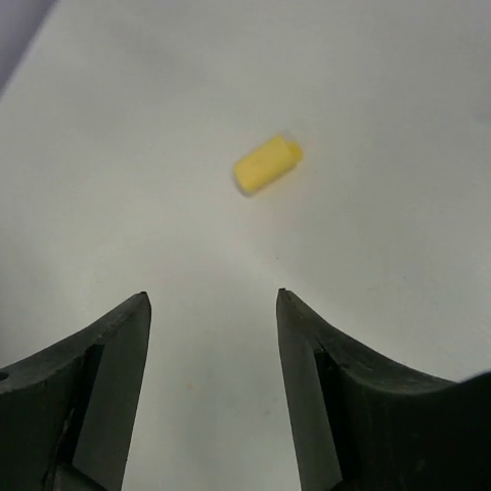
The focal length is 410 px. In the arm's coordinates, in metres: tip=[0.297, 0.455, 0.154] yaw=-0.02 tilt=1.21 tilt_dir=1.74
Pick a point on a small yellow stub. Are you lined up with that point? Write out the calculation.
Small yellow stub: pixel (278, 155)
Spot straight below the gripper: (308, 328)
Gap right in the picture: about -0.005 m
Gap up in the picture: about 0.112 m
Picture right, in the arm's axes = (cos(yaw), sin(yaw)) = (cos(-0.02), sin(-0.02)) = (1.000, -0.020)
Picture up, in the arm's axes = (-sin(yaw), cos(yaw)) = (0.020, 1.000)
Move = gap right * picture right + gap up * picture up = -0.005 * (1.000, -0.020) + 0.112 * (0.020, 1.000) = (-0.003, 0.112) m
Goal = tip + move = (0.297, 0.455) + (-0.003, 0.112) = (0.294, 0.567) m
Length of the move = sqrt((-0.003)^2 + 0.112^2) = 0.112 m
Lined up (within 0.02 m)? 0.112 >= 0.02, so no
